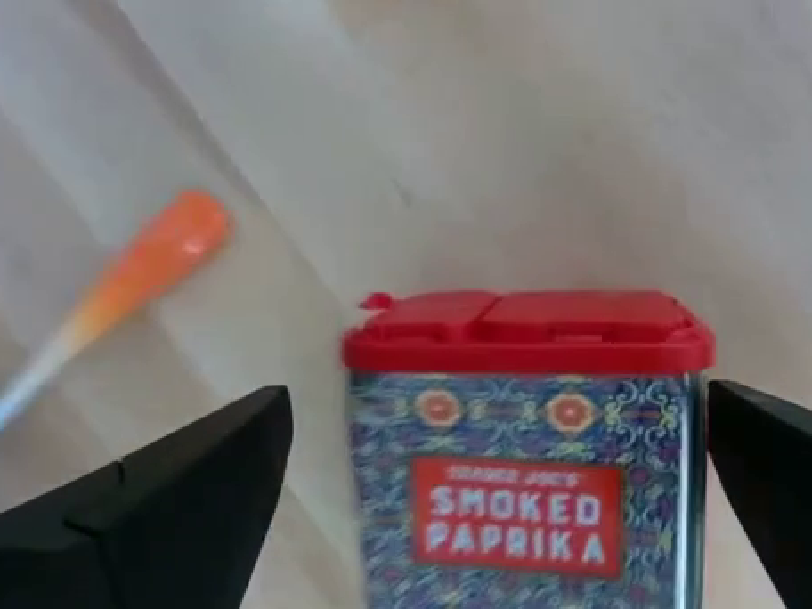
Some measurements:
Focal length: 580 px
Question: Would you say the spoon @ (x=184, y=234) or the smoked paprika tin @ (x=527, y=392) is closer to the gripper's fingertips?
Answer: The smoked paprika tin.

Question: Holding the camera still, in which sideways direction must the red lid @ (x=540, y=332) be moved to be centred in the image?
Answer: Left.

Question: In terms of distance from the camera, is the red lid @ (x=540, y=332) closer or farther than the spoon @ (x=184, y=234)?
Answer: Closer.

